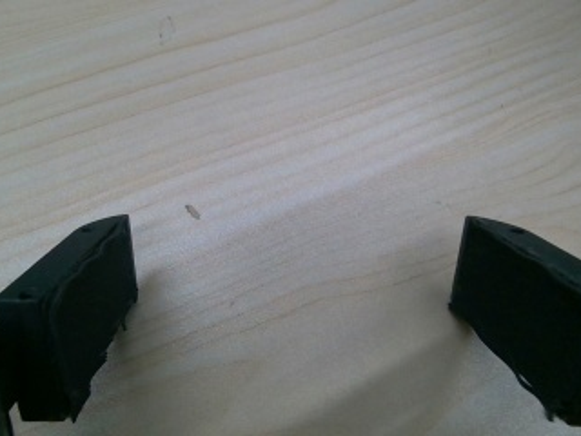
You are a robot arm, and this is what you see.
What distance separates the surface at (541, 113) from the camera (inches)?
The camera is 5.4 inches from the surface at (541, 113).
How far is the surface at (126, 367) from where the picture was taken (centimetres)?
Looks like 9.0 centimetres.
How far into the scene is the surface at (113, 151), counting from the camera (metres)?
0.119 metres.
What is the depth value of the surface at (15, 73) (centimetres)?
About 13.2 centimetres from the camera.
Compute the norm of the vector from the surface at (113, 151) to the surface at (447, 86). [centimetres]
I'd say 11.4 centimetres.
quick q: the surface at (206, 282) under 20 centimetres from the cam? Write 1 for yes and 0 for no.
1
